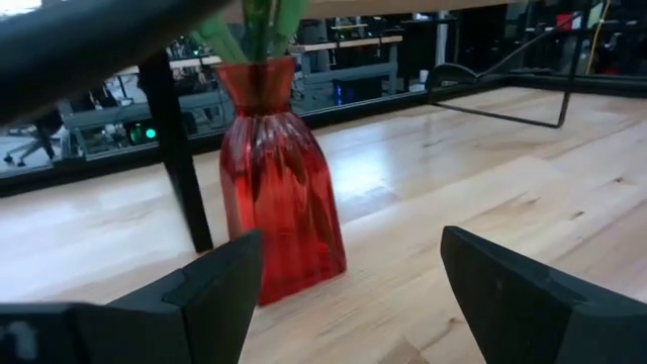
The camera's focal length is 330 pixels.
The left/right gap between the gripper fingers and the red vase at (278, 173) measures 31 mm left.
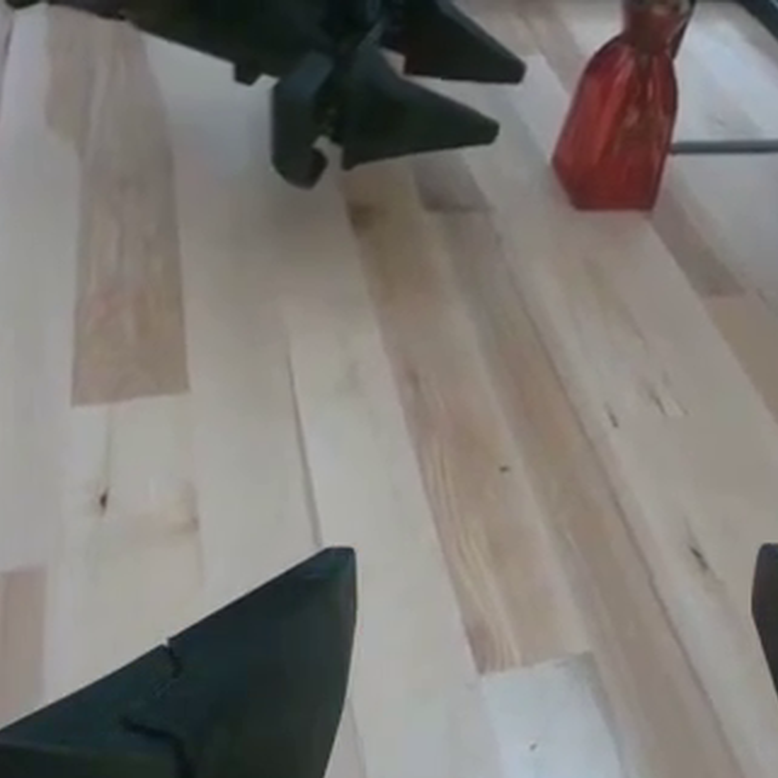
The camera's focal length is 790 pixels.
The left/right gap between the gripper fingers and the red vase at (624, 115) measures 65 mm right.
